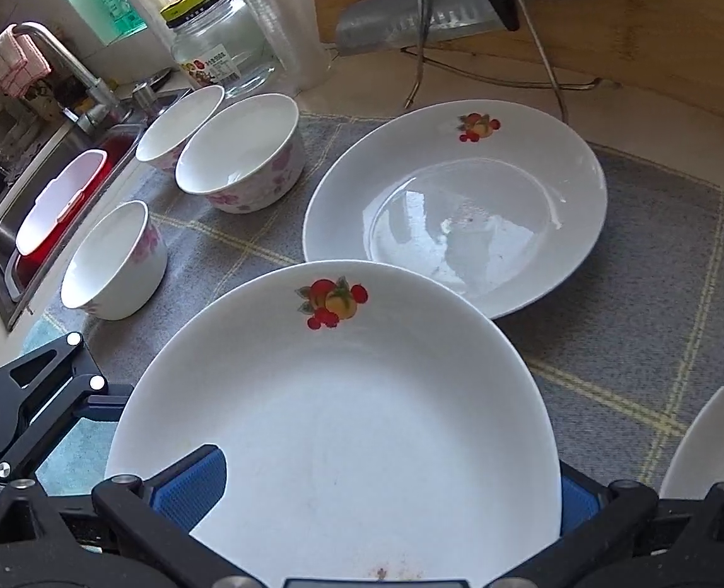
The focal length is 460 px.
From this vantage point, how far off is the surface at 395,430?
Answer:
Around 14.9 centimetres.
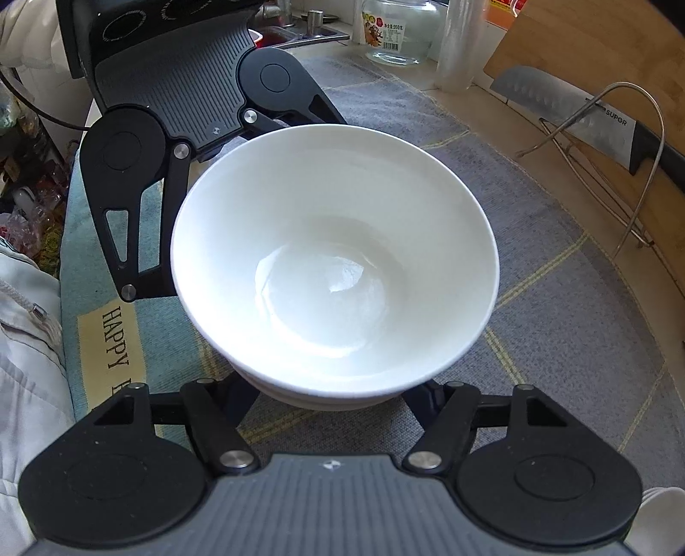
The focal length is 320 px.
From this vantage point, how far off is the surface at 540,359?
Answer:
Around 16.7 centimetres.
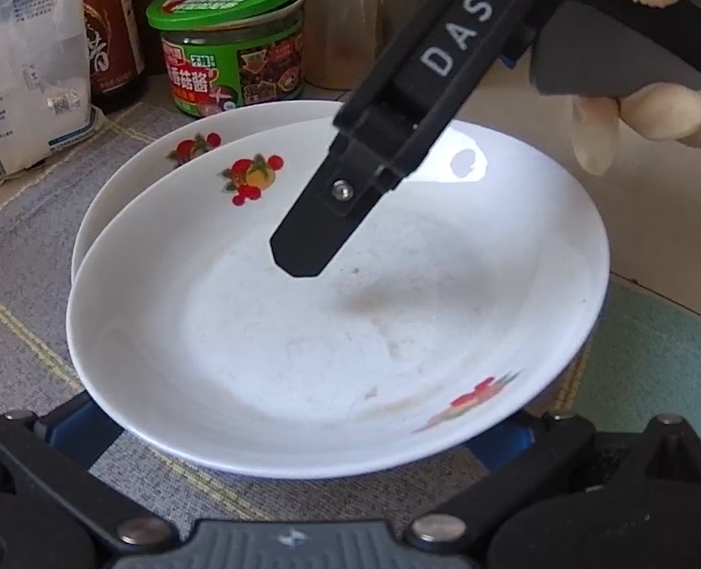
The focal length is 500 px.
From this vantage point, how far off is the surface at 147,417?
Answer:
Around 10.9 centimetres.
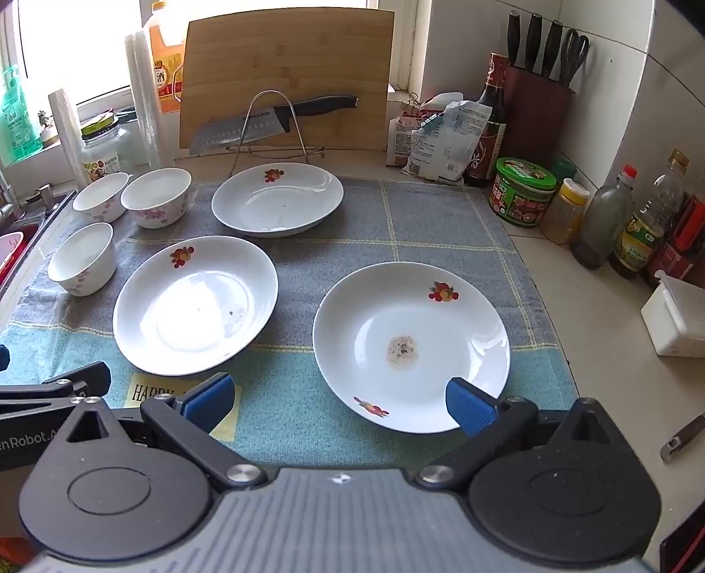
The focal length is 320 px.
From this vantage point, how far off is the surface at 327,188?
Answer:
Around 45.2 centimetres.
